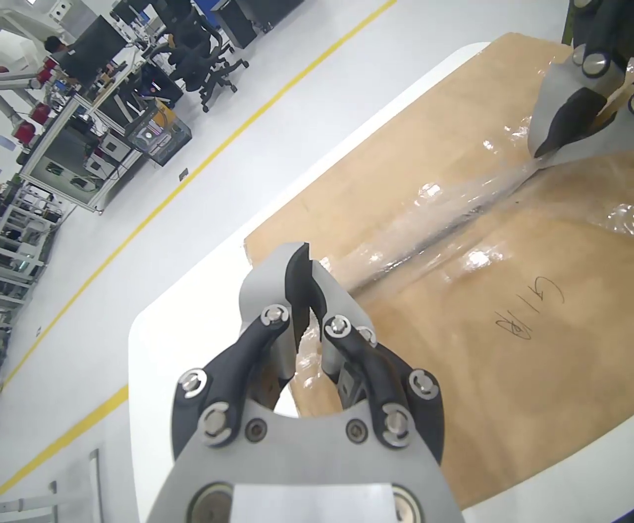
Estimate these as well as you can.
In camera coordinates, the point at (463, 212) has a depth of 0.15 meters.
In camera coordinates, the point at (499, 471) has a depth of 0.10 meters.
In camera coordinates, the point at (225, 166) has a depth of 1.87 meters.
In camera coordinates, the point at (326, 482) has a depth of 0.05 meters.
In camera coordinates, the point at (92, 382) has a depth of 1.63 meters.
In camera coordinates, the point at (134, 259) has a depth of 1.99 meters.
